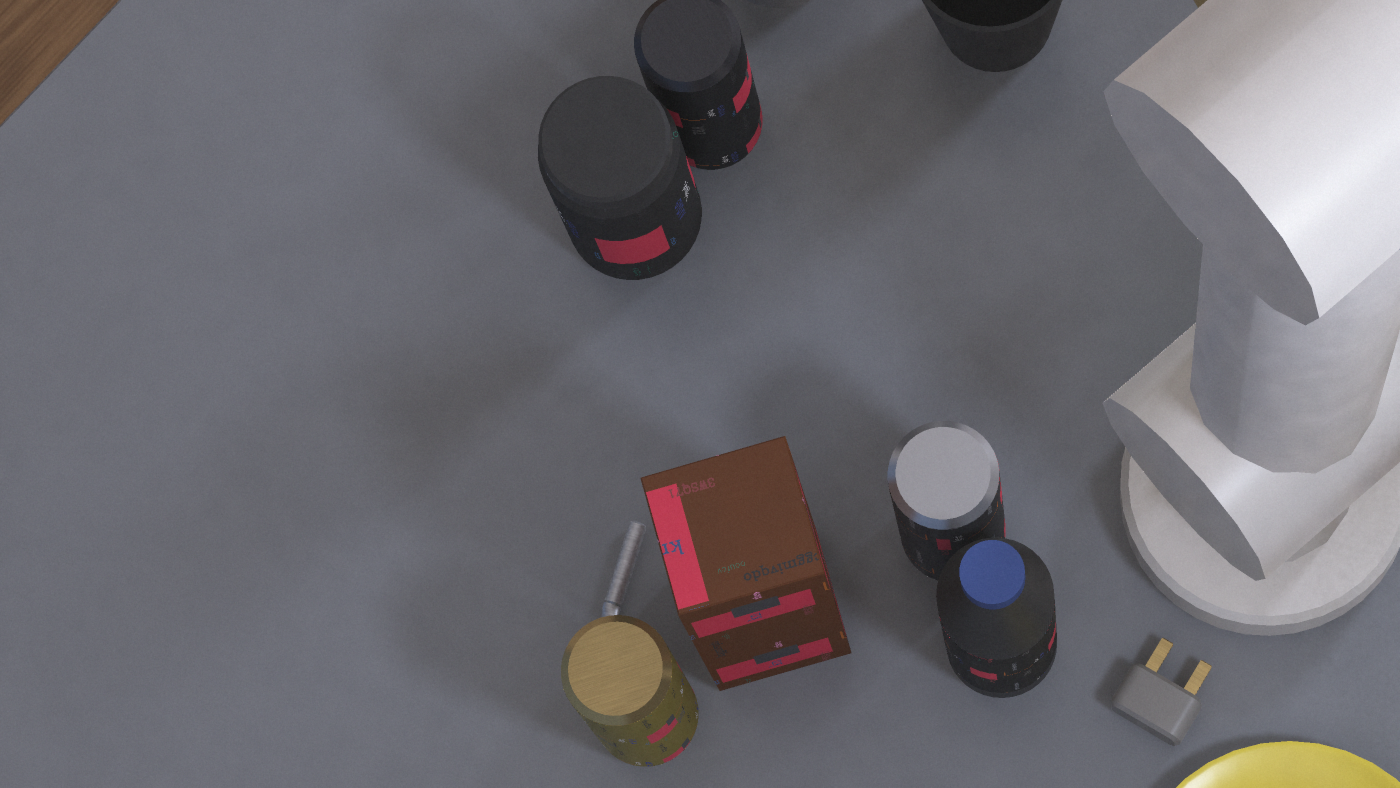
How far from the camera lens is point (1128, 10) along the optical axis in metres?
2.027

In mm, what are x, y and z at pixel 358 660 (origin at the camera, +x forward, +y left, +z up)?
(1983, 174, -136)

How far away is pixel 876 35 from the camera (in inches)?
80.23

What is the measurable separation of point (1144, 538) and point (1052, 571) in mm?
58

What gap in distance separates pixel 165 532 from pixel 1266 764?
57.4 centimetres

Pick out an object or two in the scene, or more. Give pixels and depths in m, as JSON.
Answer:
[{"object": "can", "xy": [630, 690], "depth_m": 1.828}]

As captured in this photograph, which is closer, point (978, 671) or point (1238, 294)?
point (1238, 294)

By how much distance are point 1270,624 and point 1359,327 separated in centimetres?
43.3

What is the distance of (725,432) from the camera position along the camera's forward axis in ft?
6.538

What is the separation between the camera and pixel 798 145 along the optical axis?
202.7cm

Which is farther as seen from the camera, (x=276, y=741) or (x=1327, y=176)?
(x=276, y=741)

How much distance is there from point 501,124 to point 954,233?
0.246 meters

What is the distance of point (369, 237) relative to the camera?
203.8cm

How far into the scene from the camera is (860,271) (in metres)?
2.007

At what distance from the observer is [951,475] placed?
183.8cm

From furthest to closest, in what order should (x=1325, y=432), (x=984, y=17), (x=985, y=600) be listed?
1. (x=984, y=17)
2. (x=985, y=600)
3. (x=1325, y=432)

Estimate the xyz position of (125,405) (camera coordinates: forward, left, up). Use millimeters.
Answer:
(2029, 300, -6)

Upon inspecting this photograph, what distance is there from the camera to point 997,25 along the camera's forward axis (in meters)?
2.028
